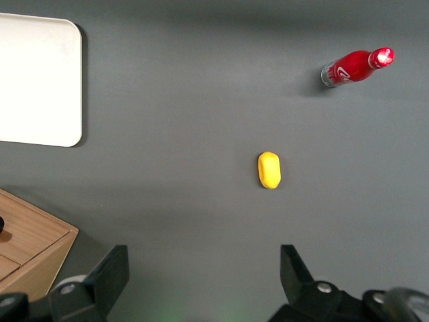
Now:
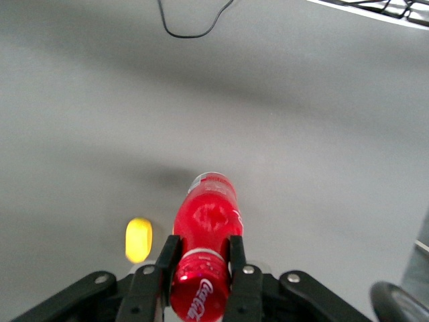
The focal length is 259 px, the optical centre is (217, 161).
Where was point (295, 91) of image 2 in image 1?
[386, 13]
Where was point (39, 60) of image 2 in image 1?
[162, 29]
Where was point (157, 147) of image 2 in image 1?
[273, 86]
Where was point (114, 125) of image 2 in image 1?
[233, 73]
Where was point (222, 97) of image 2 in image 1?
[322, 32]
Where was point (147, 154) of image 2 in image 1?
[264, 94]
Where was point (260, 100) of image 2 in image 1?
[355, 28]
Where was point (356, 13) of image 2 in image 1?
out of view
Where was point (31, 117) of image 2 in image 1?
[161, 80]
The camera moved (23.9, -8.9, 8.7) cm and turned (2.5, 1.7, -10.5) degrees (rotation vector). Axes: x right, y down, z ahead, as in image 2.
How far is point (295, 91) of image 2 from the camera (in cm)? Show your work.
Match in image 1: (386, 13)
Lens distortion: small
Corrected for the turn = (386, 13) rotated by (-2.5, -1.7, 10.5) degrees = (394, 61)
Shift in x = 394 - 295 = 99 px
Pixels from centre = 394 - 217 = 177 px
Depth = (focal length · move right - pixels from centre · move ahead) / shift = (259 · 23.9 - 177 · 8.7) / 99 = (6190.1 - 1539.9) / 99 = 4650.2 / 99 = 47.0 cm
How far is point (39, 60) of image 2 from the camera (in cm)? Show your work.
Match in image 1: (162, 29)
Lens distortion: small
Corrected for the turn = (162, 29) rotated by (-2.5, -1.7, 10.5) degrees = (179, 34)
Shift in x = 179 - 39 = 140 px
Pixels from centre = 179 - 217 = -38 px
Depth = (focal length · move right - pixels from centre · move ahead) / shift = (259 · 23.9 - (-38) · 8.7) / 140 = (6190.1 - (-330.6)) / 140 = 6520.7 / 140 = 46.6 cm
